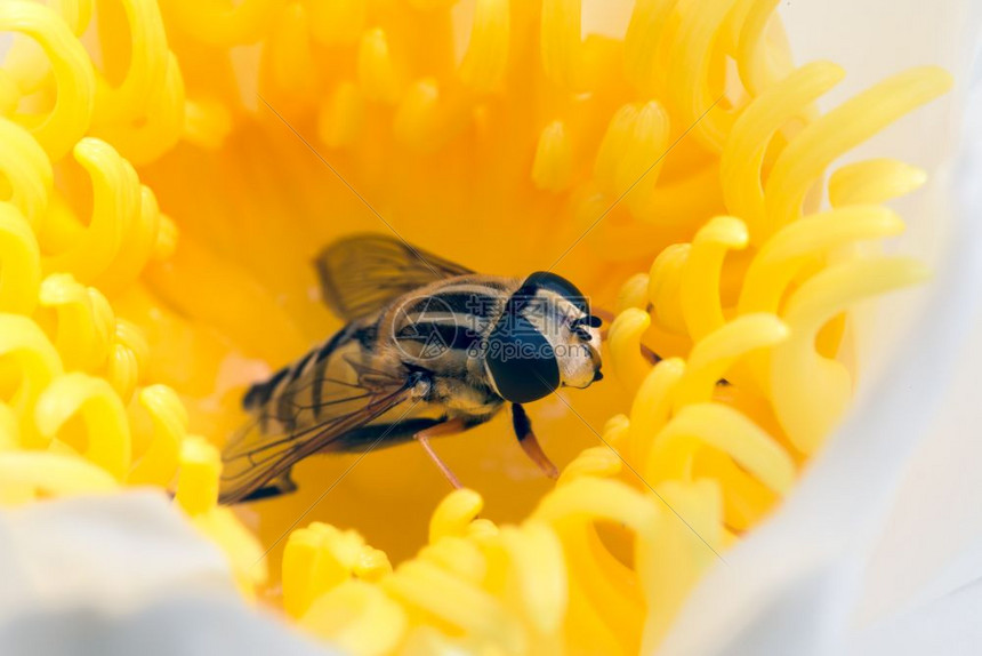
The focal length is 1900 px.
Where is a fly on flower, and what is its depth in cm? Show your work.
Location: (412, 362)
Opposite edges: (224, 452), (584, 301)
Size in pixels = √((584 - 224)² + (452 - 301)²) = 390 px
Real size ≈ 1.1 cm
Depth = focal length × real size / size in pixels = 1900 × 1.1 / 390 = 5.4 cm
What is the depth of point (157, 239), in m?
0.058
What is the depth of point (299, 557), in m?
0.048
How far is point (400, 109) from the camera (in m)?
0.060
